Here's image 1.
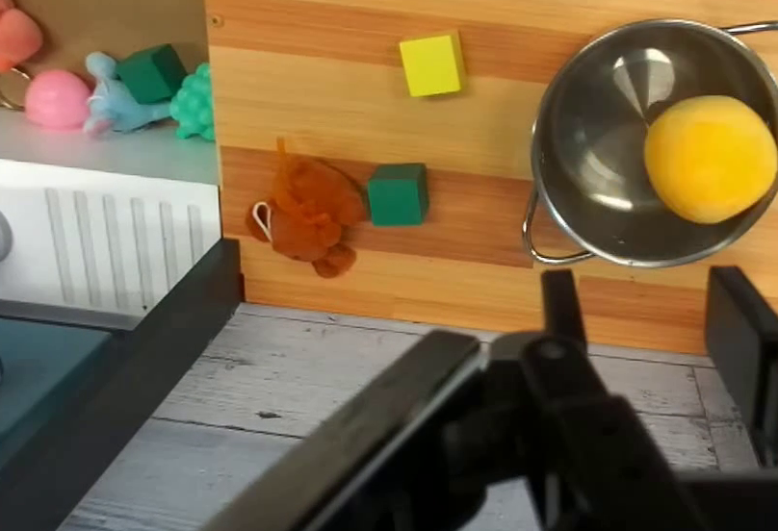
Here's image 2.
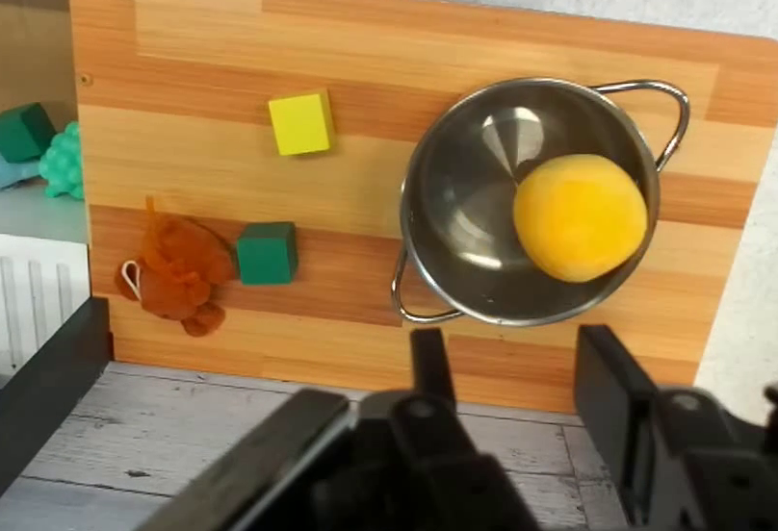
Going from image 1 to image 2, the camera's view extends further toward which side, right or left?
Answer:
right
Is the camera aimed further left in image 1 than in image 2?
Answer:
yes
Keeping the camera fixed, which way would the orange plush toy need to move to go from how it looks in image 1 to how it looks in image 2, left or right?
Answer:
left
